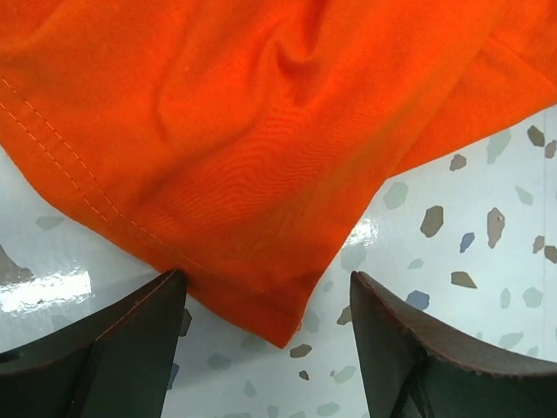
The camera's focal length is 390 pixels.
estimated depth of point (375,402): 108 mm
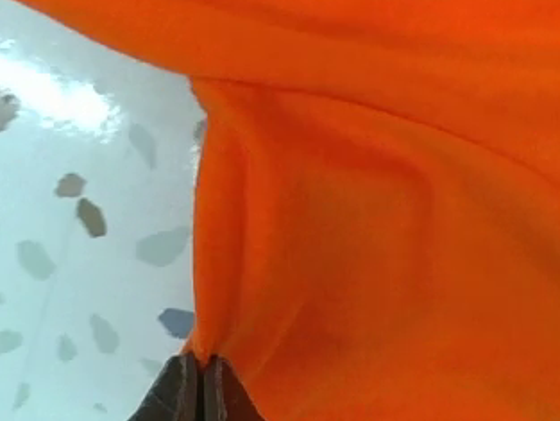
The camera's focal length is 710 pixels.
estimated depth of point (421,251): 213 mm
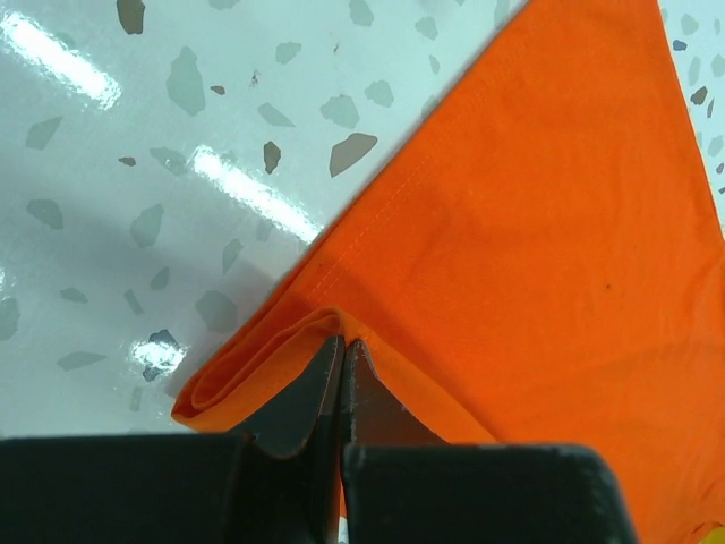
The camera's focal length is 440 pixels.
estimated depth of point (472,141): 225 mm
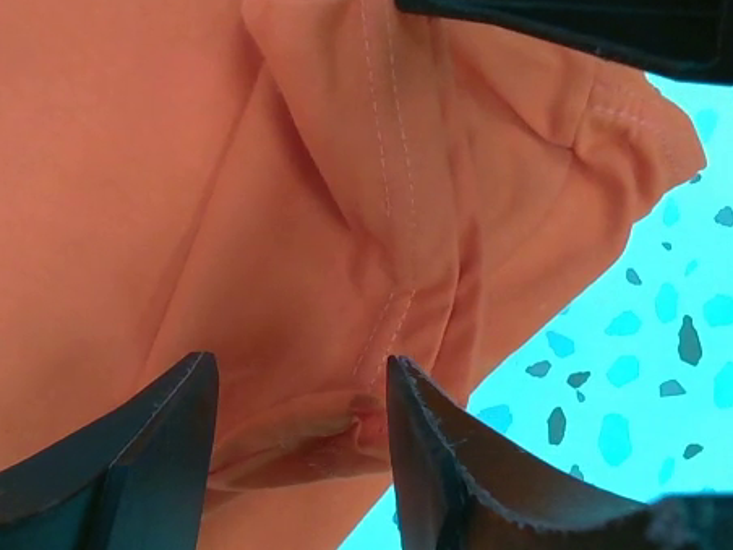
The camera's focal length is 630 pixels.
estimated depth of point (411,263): 171 mm
